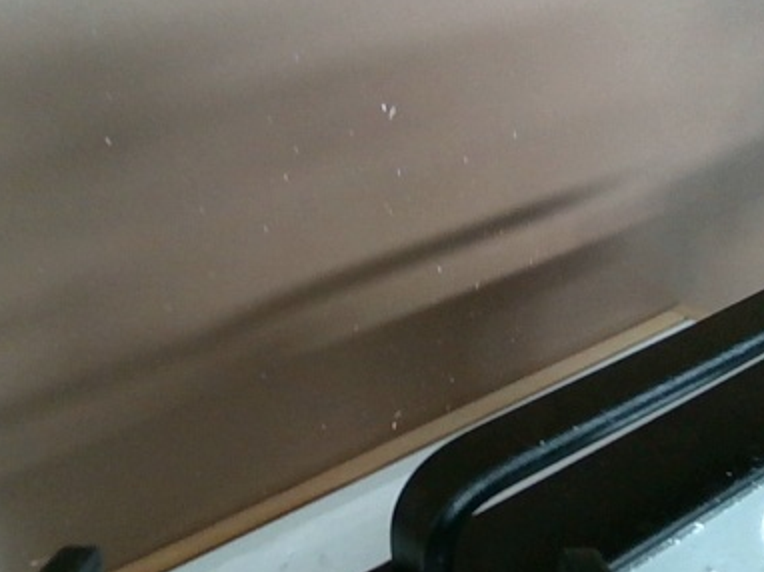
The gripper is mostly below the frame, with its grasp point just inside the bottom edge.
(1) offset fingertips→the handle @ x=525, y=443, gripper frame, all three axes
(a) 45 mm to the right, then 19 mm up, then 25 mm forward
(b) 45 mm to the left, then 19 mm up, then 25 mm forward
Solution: (a) 45 mm to the right, then 19 mm up, then 25 mm forward
